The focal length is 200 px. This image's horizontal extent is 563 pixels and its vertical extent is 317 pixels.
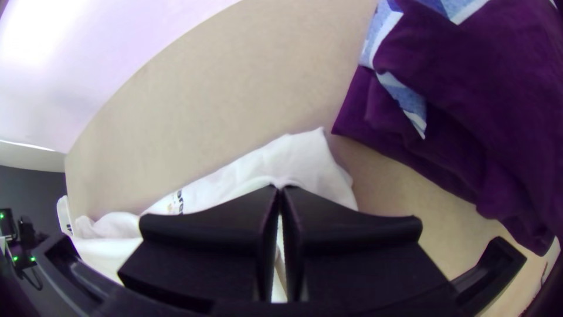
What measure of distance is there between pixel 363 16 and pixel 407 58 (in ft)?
0.495

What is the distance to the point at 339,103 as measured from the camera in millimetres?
175

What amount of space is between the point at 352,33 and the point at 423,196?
173 mm

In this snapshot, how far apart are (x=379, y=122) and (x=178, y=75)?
24.1cm

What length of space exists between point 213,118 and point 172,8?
11.01 inches

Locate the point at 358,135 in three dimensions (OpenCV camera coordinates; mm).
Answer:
(60, 1, 151)

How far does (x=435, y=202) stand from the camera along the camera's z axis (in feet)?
0.451

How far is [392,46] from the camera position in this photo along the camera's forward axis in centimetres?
7.1

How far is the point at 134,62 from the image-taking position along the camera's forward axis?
30.0cm

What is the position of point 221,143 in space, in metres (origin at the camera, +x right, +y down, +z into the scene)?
(-0.062, 0.009, 0.201)

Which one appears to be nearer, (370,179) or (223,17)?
(370,179)

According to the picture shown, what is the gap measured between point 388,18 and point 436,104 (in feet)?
0.150

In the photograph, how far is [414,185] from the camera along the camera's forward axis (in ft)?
0.481

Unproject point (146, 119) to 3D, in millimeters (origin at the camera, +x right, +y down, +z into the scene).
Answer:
(-194, -22, 241)

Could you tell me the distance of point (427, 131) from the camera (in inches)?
4.02

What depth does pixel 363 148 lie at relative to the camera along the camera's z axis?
0.538ft

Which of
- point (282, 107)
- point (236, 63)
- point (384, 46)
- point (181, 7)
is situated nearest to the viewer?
point (384, 46)

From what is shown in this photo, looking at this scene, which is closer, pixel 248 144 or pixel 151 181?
pixel 248 144

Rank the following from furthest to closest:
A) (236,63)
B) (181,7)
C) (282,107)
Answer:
1. (181,7)
2. (236,63)
3. (282,107)

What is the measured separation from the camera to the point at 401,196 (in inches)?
5.85

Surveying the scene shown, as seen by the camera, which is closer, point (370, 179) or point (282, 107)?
point (370, 179)

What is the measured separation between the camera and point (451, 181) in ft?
0.385

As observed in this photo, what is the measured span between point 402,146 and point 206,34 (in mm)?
258
